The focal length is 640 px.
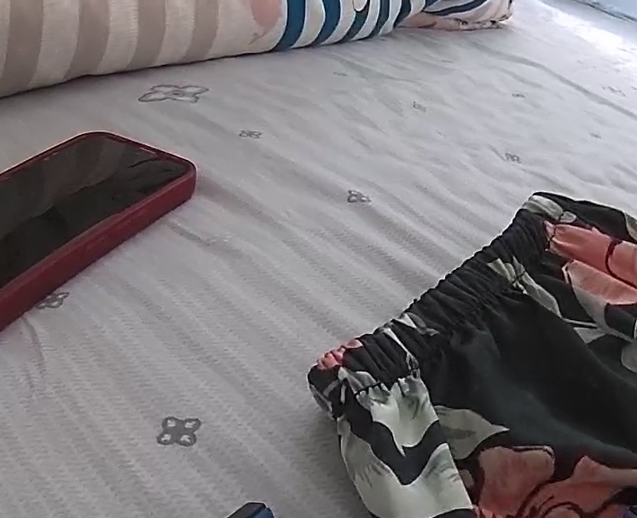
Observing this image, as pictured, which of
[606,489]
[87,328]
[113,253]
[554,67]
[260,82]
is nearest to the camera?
[606,489]

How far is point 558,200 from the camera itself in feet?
0.887

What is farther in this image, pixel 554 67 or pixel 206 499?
pixel 554 67

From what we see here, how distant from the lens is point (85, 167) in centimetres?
29.5

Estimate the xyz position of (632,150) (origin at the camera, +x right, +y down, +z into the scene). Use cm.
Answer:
(26.2, -10.1, 49.6)

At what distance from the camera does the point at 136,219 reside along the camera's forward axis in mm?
270

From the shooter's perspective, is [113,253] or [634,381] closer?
[634,381]

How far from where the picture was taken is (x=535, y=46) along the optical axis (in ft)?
2.570

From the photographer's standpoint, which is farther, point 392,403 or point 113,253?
point 113,253

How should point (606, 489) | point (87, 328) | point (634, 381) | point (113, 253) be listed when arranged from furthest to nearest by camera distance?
point (113, 253), point (87, 328), point (634, 381), point (606, 489)

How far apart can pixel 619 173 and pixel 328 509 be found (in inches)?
14.70

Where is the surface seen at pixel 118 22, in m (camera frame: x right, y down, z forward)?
(-0.136, -0.157, 0.389)

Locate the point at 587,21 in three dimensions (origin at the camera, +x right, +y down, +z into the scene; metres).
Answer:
(0.536, -0.520, 1.200)

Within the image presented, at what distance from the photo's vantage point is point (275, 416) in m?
0.194

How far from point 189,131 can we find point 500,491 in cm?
27.3

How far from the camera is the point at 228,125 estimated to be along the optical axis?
14.84 inches

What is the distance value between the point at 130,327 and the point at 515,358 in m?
0.133

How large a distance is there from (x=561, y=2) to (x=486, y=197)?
4.210 feet

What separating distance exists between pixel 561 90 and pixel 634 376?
0.483 meters

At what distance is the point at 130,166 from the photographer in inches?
11.85

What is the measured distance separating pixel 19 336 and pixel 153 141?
164 millimetres

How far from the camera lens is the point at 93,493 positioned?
0.161 metres

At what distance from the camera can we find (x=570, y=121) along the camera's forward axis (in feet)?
1.714
